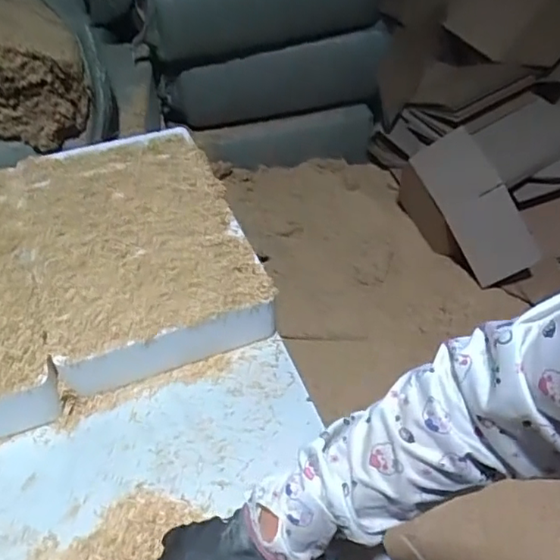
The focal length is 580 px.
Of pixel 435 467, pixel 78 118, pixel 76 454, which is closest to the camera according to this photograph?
pixel 435 467

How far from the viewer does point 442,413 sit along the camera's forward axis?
1.174ft

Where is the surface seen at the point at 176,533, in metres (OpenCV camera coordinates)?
(-0.087, 0.213, 0.478)

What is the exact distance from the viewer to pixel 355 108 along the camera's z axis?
202.6 cm

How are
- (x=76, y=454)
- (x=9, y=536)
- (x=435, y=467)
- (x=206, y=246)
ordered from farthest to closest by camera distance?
(x=206, y=246)
(x=76, y=454)
(x=9, y=536)
(x=435, y=467)

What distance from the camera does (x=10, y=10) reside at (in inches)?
56.09

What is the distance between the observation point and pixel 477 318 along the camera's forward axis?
1.737 meters

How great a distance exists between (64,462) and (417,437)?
14.71 inches

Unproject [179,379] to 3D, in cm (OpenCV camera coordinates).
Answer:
(-11.1, 11.0, 63.7)

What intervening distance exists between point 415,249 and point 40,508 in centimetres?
142.7

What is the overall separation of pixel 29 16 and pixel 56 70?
198 millimetres

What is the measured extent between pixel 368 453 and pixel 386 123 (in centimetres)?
185.9

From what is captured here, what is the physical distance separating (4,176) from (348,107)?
4.770 ft

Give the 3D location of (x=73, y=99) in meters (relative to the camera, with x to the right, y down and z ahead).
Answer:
(-0.504, -0.441, 1.408)

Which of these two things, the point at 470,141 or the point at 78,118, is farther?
the point at 470,141

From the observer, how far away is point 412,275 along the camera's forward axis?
1734 mm

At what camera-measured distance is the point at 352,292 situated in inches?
67.47

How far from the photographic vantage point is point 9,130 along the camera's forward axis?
1.448 meters

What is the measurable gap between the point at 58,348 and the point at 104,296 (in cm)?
7.7

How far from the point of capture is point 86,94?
1401 millimetres

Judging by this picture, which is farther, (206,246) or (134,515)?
(206,246)

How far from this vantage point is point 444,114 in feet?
6.262

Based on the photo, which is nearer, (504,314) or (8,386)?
(8,386)
